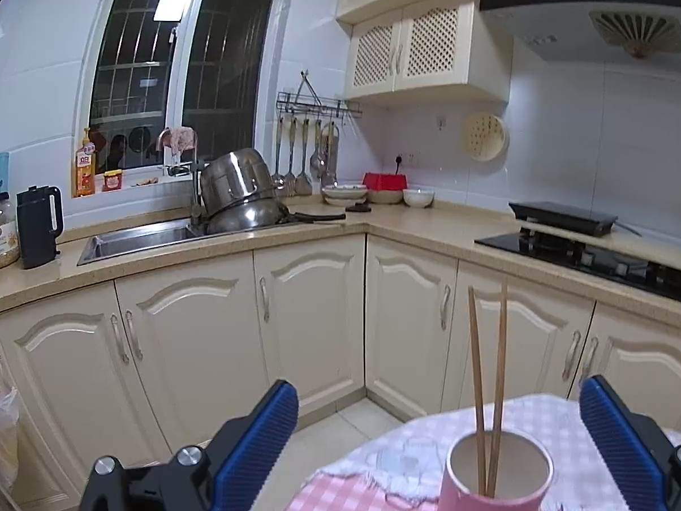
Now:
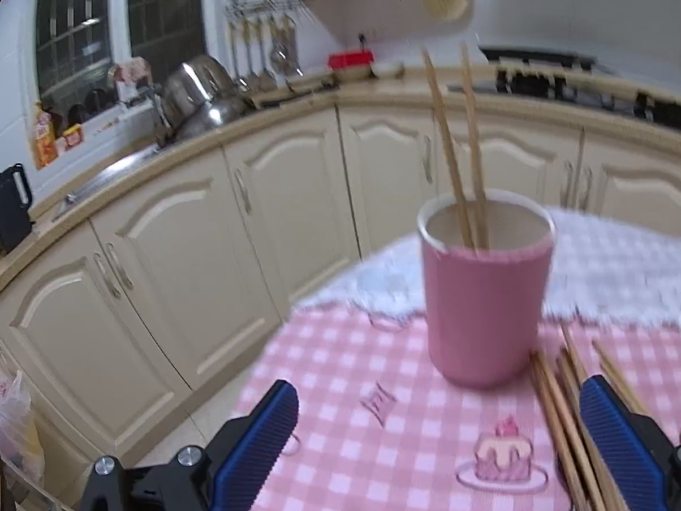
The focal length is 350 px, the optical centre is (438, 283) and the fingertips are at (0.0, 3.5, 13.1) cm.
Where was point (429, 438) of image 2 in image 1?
out of view
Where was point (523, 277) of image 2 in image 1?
out of view
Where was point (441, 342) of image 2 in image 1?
out of view
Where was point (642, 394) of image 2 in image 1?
out of view
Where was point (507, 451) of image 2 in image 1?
out of view
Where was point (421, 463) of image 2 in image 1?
out of view
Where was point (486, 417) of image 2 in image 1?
out of view
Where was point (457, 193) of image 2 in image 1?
[478, 419]
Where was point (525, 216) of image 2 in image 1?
[530, 450]
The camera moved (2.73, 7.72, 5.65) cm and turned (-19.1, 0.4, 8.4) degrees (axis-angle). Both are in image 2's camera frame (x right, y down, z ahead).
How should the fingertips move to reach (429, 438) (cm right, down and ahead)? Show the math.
Match in image 1: out of view, so can't triangulate
Estimated depth ≈ 20.5 cm
Right of the camera ≈ -0.5 cm
Down from the camera ≈ 9.8 cm
Offset = (right, down, depth) − fingertips = (-0.5, 9.8, 20.5) − (0.0, 3.5, 13.1) = (-0.5, 6.3, 7.4) cm
Would the fingertips close on that exact spot? no
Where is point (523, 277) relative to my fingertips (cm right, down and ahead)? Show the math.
Match in image 1: out of view, so can't triangulate
Estimated depth ≈ 17.9 cm
Right of the camera ≈ 4.5 cm
Down from the camera ≈ -0.3 cm
Offset = (right, down, depth) − fingertips = (4.5, -0.3, 17.9) − (0.0, 3.5, 13.1) = (4.5, -3.8, 4.8) cm
Would the fingertips close on that exact spot? no
